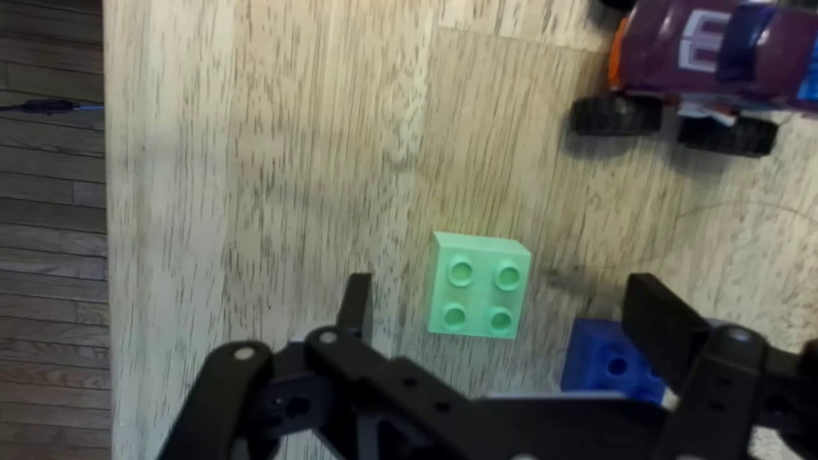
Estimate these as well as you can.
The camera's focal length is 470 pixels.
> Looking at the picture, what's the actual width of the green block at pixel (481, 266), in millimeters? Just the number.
32
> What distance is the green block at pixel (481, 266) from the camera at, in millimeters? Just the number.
156
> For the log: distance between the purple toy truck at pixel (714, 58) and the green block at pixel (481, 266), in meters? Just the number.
0.086
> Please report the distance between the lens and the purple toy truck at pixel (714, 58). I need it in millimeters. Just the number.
121
